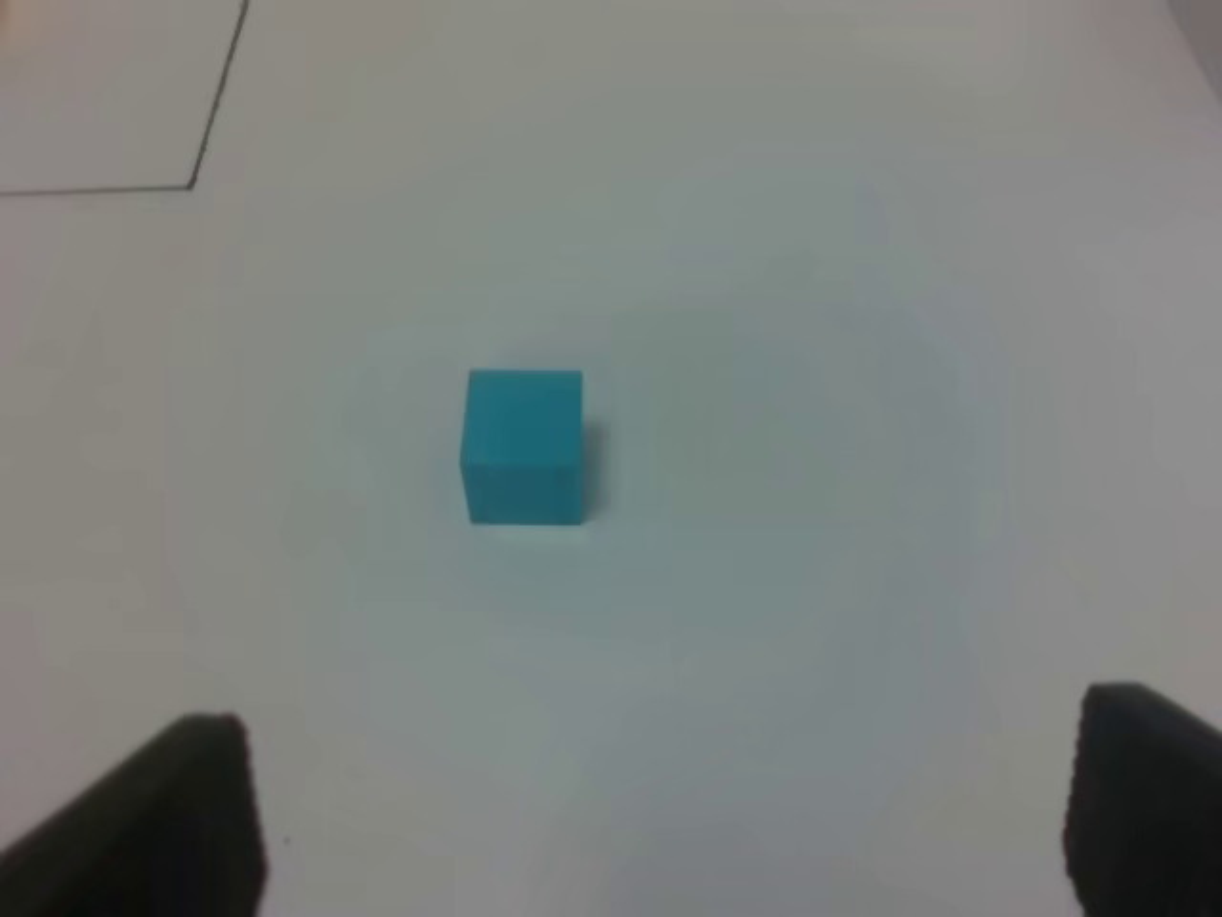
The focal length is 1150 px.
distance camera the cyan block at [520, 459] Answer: Approximately 35.5 centimeters.
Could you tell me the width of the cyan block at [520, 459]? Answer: Around 3.7 centimeters, I'd say.
